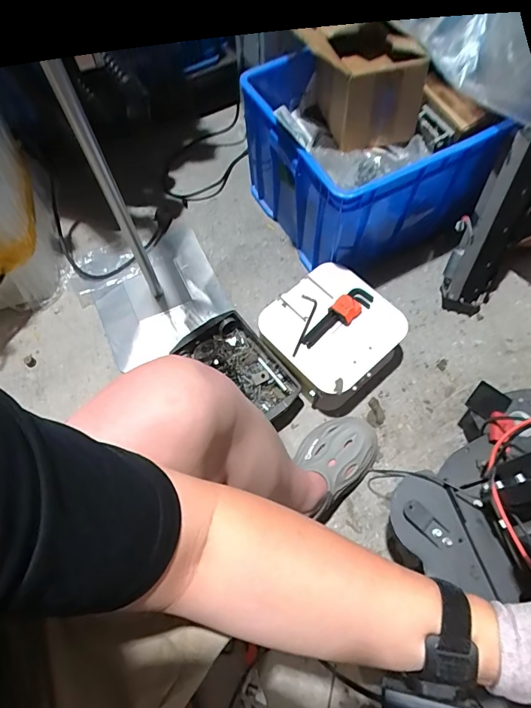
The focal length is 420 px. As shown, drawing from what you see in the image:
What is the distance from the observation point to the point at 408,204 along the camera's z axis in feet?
2.880

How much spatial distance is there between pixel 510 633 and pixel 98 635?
309 mm

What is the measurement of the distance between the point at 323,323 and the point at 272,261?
0.986 feet

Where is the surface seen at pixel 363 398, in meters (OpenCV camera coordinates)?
(0.211, 0.096, 0.900)

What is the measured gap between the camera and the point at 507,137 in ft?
2.659

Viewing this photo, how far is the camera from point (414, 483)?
0.657 meters

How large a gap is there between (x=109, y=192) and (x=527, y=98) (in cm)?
76.4

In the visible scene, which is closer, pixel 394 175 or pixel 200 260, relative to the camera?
pixel 394 175

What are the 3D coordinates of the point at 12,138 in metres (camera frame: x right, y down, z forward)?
(-0.527, -0.448, 0.873)

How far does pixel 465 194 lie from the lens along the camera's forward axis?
3.094 ft

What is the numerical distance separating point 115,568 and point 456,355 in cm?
87.0

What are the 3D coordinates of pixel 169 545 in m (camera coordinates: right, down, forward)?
(-0.065, 0.130, 0.285)

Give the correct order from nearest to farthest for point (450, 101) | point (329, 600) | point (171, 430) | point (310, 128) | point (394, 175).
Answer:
point (329, 600)
point (171, 430)
point (394, 175)
point (450, 101)
point (310, 128)

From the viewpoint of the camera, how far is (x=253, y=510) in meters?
0.322

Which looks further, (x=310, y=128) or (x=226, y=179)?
(x=226, y=179)

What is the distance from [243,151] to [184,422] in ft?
3.520

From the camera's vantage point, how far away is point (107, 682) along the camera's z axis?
333 millimetres

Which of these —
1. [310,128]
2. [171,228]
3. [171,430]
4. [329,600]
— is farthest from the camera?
[171,228]

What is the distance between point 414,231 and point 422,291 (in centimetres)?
14.2

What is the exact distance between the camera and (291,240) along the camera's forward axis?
1.086 metres

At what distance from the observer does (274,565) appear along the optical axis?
303mm

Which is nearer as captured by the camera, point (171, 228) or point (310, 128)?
point (310, 128)

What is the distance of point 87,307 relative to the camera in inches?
39.59
